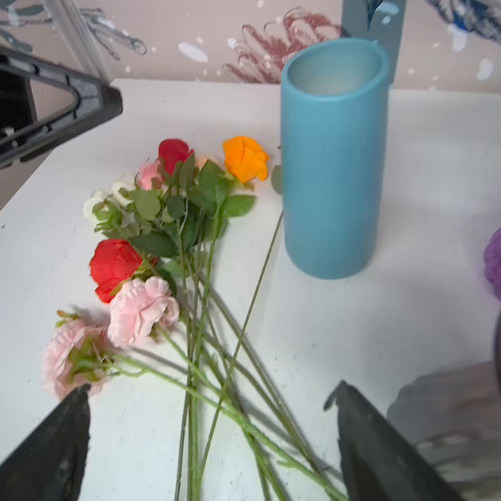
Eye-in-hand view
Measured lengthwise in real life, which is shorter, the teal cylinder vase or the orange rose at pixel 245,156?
the orange rose
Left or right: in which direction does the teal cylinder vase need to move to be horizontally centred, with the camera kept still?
left
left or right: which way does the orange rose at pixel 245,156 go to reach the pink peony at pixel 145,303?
left
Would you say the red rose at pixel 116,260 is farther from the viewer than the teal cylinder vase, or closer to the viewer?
farther
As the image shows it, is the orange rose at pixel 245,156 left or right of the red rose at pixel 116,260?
right
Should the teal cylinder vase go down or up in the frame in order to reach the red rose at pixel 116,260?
down
